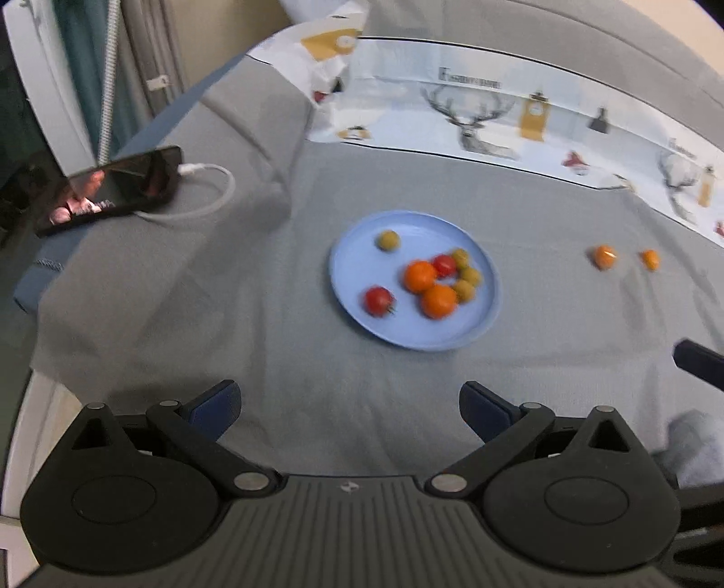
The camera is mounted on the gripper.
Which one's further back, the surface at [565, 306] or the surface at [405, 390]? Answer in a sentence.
The surface at [565, 306] sits farther back.
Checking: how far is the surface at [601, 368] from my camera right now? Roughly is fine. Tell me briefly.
Close to 318 millimetres.
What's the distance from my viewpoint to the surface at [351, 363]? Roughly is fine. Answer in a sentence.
I'd estimate 330 millimetres.
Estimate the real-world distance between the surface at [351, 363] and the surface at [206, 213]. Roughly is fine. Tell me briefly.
About 195 millimetres.
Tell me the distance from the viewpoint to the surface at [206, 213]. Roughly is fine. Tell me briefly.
256 millimetres, roughly.
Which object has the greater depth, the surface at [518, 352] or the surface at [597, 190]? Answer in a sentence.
The surface at [597, 190] is the more distant one.
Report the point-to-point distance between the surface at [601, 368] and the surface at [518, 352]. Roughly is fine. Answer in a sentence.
I get 118 millimetres.
